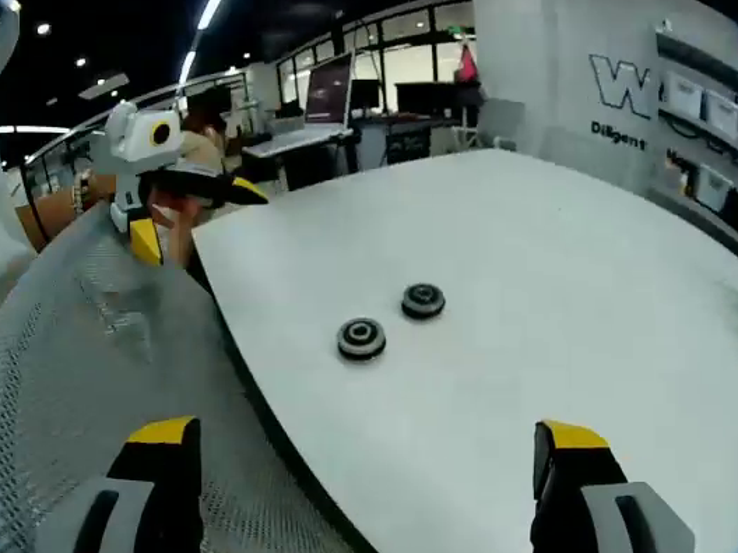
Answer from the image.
Operator: Which is nearer to the camera, would you say: the surface at (550, 119) or the surface at (327, 496)?
A) the surface at (550, 119)
B) the surface at (327, 496)
Robot: B
Operator: Along the camera's depth axis, how much farther is the surface at (414, 233) than the surface at (320, 504)?
A) 20.4 cm
B) 14.3 cm
C) 10.1 cm
D) 29.1 cm
Robot: D
Operator: Guess how far the surface at (477, 402) is from the lens.
A) 19.6 cm
B) 42.7 cm
C) 93.0 cm
Robot: A
Operator: How far does the camera sit from the surface at (366, 274)?
A) 8.2 cm
B) 3.9 cm
C) 17.3 cm
D) 36.4 cm
Robot: D
Operator: Distance of the surface at (556, 246) from the lens?
A) 35.4 cm
B) 57.9 cm
Robot: A
Operator: How far would I have to move to get from the surface at (320, 504) to the surface at (327, 496) in a straight line (centimetres)?
Robot: 0.8 cm.
